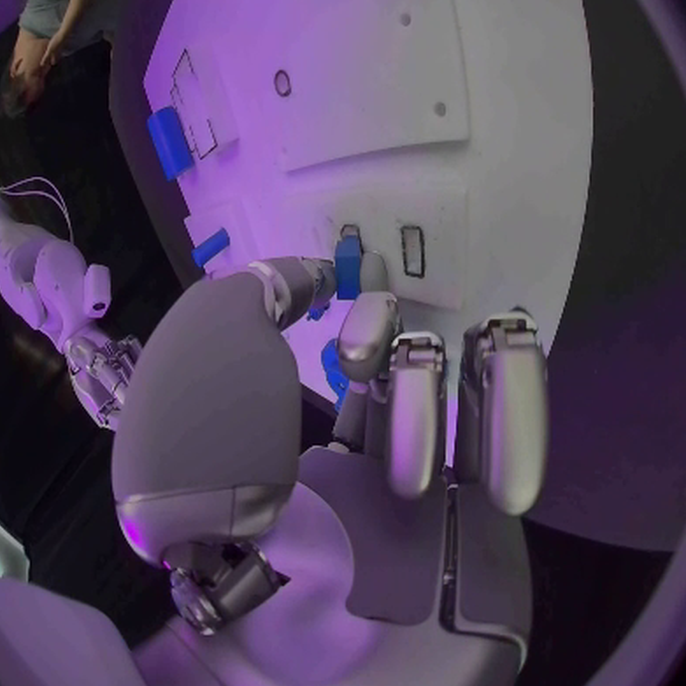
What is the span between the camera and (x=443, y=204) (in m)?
0.091

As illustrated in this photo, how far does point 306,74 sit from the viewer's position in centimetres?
8.3

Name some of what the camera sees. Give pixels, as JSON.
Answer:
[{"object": "board", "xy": [476, 50]}]

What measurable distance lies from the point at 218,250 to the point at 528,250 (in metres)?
0.231

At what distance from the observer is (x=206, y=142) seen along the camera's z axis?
130mm

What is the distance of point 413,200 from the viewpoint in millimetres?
98

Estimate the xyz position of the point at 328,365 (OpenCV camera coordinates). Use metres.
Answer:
(-0.013, 0.018, 0.231)

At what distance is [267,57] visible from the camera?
3.35 inches

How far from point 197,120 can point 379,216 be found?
151mm

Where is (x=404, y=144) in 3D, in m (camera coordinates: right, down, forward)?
(0.027, -0.065, 0.084)

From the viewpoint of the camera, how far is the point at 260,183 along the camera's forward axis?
15.3 centimetres

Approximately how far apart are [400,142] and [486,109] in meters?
0.037

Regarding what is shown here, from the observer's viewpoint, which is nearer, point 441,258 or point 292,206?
point 441,258

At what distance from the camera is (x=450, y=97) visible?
0.063 m

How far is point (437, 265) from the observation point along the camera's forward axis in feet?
0.362

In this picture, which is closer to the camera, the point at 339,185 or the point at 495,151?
the point at 495,151

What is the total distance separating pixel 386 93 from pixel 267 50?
0.237ft

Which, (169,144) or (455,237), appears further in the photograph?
(169,144)
